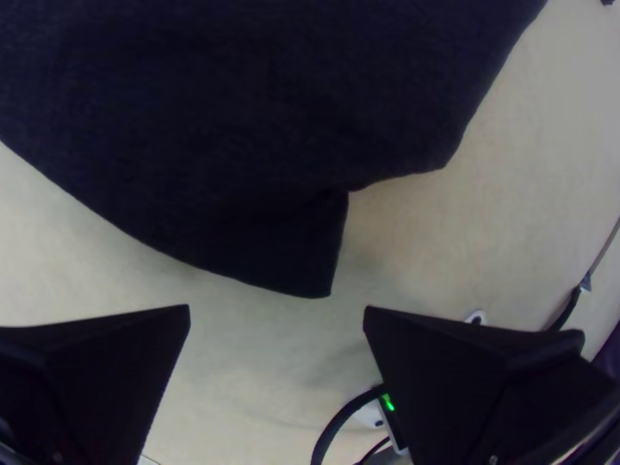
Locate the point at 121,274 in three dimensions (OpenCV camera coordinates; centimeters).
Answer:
(-9.1, 2.0, 12.3)

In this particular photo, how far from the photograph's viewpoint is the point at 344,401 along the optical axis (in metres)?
0.18

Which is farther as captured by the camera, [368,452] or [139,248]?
[368,452]

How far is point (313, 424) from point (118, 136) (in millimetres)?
218

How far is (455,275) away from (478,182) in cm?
5.5

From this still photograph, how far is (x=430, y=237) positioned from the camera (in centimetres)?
14.6

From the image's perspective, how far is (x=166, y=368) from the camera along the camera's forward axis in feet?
0.28

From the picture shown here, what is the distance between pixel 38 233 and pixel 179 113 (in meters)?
0.10

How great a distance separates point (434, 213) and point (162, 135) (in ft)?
0.43

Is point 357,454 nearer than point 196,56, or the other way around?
point 196,56

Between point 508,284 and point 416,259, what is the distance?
0.09 m

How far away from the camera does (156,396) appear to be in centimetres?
7.5

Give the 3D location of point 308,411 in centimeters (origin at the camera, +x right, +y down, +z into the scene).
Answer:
(0.2, 12.3, 17.8)

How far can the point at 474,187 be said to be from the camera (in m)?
0.14

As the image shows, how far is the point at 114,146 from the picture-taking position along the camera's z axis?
0.10m

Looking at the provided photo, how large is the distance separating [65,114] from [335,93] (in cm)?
12.0

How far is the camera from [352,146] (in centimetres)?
12.1

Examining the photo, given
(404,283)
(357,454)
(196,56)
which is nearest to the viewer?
(196,56)

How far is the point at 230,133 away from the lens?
112mm

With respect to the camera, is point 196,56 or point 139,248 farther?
point 139,248

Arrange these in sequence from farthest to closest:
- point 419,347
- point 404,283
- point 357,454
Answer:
point 357,454, point 404,283, point 419,347

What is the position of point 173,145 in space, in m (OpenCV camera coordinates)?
(-0.055, -0.036, 0.108)

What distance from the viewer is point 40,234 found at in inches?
4.20
